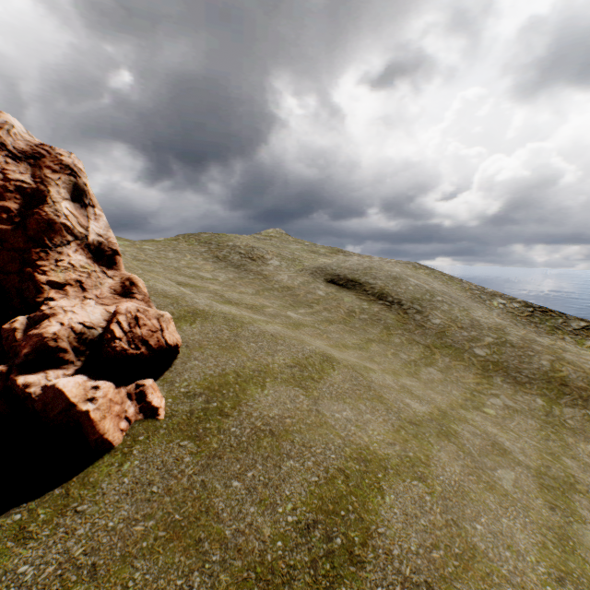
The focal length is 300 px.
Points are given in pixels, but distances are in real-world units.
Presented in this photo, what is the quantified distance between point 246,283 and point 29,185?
17.2m

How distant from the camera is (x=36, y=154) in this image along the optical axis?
8.50 meters

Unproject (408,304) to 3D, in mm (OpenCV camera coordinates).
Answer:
(9335, 794, 24188)

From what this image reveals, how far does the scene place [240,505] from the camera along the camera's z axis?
4.46 metres

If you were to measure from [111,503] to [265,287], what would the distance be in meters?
20.9

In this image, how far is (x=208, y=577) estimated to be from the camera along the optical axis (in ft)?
12.2

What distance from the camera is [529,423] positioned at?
13141 millimetres

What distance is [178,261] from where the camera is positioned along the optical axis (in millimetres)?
26578

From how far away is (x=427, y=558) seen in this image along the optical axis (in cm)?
435

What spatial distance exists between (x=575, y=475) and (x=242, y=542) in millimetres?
11955

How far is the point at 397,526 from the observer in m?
4.64

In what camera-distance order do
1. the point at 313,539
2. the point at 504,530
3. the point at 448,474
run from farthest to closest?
the point at 448,474 → the point at 504,530 → the point at 313,539

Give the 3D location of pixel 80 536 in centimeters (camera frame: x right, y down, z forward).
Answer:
(-274, 309, 377)

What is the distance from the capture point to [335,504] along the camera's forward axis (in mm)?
4715

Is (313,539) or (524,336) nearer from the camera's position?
(313,539)

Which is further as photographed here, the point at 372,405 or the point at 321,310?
the point at 321,310

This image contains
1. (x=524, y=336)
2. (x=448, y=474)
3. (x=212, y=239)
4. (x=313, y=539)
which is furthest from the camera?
(x=212, y=239)

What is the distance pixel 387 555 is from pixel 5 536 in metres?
4.96

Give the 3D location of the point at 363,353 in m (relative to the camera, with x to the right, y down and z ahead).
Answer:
(3.81, 3.25, 16.38)

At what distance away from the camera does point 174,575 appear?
3.66m

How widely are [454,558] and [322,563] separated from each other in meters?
2.17

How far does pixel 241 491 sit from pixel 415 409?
21.5ft

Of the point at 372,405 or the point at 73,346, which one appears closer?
the point at 73,346
